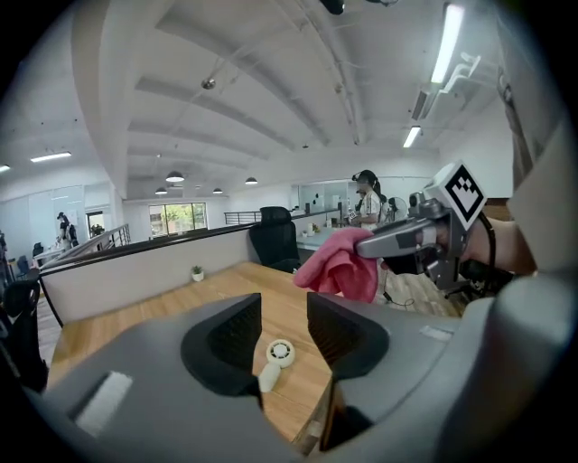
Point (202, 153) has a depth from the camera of 430.7 centimetres.
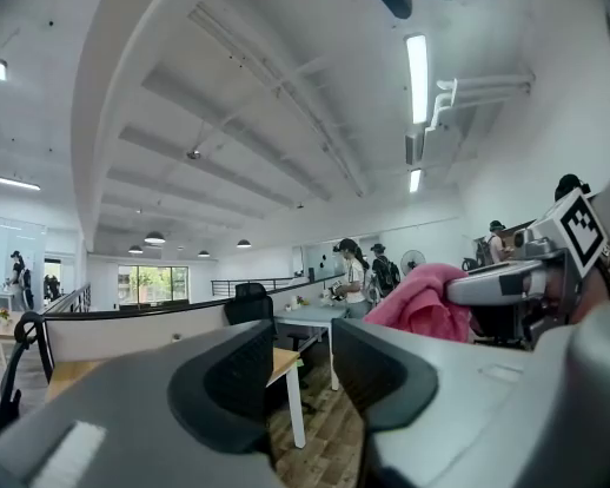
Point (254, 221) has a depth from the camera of 709.7 centimetres.
